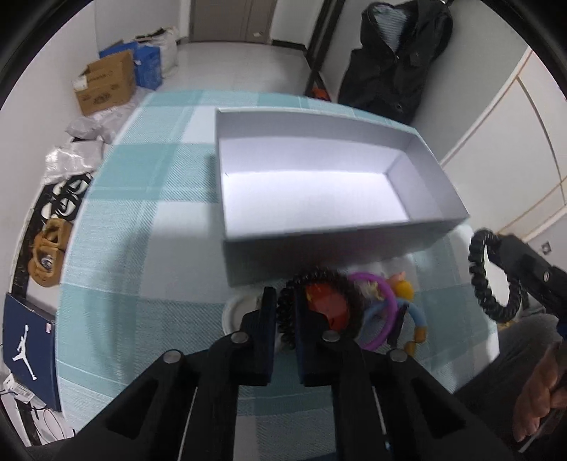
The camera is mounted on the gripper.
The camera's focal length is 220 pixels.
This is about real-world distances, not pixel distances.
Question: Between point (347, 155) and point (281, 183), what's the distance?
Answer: 7 cm

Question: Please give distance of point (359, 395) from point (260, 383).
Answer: 3 cm

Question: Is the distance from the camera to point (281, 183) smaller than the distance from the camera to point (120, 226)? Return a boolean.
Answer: False

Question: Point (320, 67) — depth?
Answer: 82 cm

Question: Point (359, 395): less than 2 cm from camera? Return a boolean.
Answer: False

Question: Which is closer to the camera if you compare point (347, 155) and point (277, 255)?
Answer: Point (277, 255)

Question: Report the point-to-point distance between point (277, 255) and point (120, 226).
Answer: 12 cm

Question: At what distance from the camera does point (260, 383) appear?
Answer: 7 cm

